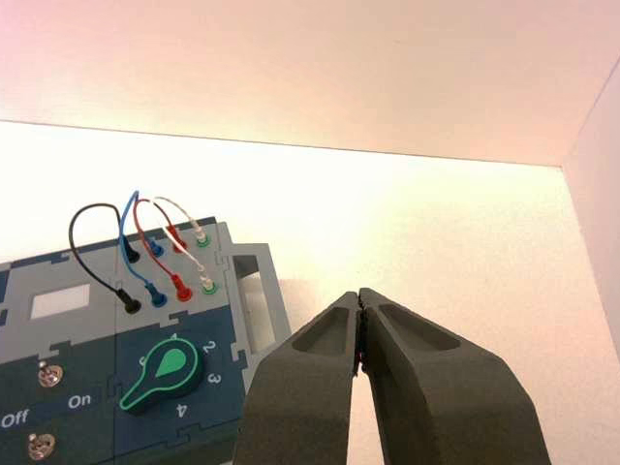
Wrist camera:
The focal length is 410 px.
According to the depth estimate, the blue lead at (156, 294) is 371 mm from the camera.
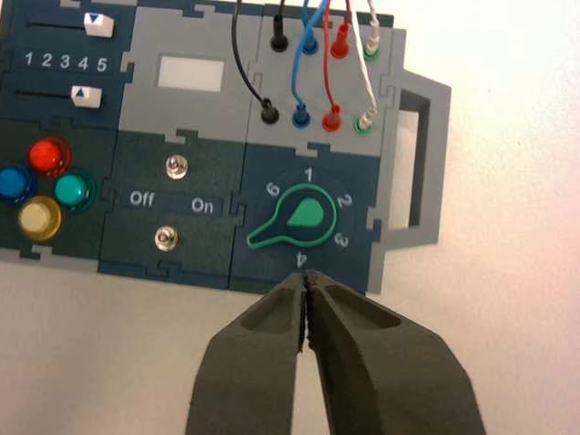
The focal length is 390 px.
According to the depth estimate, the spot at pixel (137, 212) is 281 mm from the camera.
